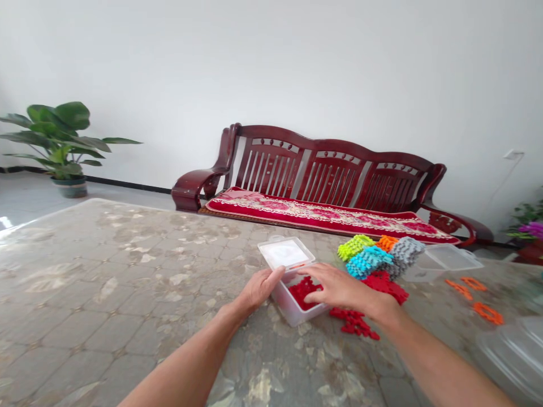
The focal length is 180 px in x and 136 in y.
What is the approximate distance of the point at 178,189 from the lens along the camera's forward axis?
908 millimetres

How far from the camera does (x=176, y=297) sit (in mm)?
376

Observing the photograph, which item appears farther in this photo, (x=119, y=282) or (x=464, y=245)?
(x=464, y=245)

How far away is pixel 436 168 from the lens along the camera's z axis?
1281mm

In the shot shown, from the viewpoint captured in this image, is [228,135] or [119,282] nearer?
[119,282]

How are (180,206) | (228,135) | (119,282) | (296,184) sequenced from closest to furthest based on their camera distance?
(119,282) → (180,206) → (228,135) → (296,184)

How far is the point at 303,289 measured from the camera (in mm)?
383

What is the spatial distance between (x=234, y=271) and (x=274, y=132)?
4.027 ft

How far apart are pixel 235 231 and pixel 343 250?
1.188 feet

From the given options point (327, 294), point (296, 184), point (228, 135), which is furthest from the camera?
point (296, 184)

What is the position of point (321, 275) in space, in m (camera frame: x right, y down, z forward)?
(0.093, 0.177, 0.328)

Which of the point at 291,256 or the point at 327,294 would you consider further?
the point at 291,256

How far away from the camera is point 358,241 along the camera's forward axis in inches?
20.57

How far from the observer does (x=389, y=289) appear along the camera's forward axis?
16.45 inches

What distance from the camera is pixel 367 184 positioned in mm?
1384

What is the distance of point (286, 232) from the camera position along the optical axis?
65.6 centimetres

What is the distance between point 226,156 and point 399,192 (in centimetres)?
147.0

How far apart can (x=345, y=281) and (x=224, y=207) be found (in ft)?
2.684

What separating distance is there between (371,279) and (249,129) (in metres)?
1.333

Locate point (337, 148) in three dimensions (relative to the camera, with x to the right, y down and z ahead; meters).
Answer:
(0.505, -0.551, 1.301)

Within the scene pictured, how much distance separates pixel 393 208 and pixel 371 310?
154.6 cm

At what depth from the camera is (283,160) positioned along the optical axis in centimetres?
135.5

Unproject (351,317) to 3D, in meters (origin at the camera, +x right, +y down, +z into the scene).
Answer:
(0.171, 0.323, 0.372)
